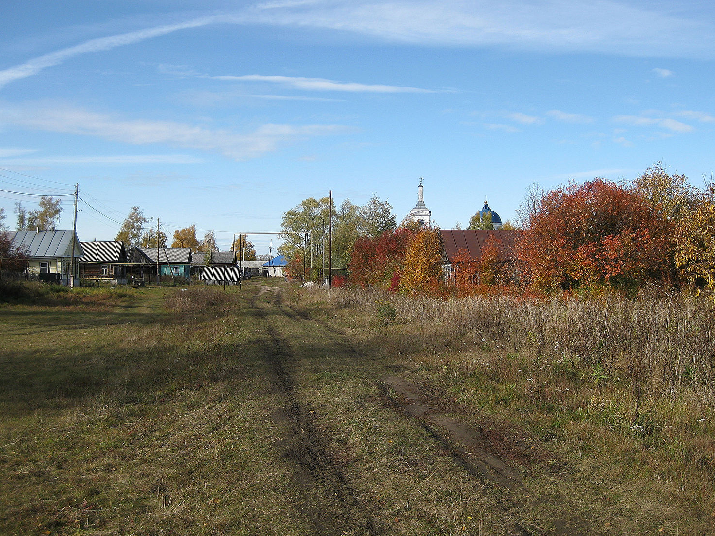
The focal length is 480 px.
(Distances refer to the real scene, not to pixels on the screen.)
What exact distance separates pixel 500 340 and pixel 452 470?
21.9 feet

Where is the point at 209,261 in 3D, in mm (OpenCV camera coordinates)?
(-21964, -900, 71376)

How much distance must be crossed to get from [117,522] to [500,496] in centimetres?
344

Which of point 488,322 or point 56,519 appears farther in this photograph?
point 488,322

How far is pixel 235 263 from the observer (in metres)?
65.1

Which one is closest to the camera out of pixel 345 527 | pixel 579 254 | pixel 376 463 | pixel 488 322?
pixel 345 527

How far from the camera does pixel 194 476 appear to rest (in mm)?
5038

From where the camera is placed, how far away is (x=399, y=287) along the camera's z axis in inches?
1102

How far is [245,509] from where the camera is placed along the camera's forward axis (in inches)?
170

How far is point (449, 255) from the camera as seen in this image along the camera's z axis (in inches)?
1263

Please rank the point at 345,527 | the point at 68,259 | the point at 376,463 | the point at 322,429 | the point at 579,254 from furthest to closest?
1. the point at 68,259
2. the point at 579,254
3. the point at 322,429
4. the point at 376,463
5. the point at 345,527

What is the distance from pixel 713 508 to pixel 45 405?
350 inches

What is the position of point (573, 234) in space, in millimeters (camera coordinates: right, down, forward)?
(9222, -1444, 20329)

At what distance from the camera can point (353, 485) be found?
4801 millimetres

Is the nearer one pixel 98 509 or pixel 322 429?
pixel 98 509

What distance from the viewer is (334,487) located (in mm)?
4764

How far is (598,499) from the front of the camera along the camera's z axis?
445 cm

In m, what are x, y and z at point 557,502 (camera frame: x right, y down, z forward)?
(1.86, 2.17, 4.42)

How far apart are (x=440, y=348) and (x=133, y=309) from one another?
20635 millimetres

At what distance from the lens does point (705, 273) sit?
23.9 ft

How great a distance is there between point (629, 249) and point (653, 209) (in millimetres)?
3918

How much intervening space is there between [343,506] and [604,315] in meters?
7.38
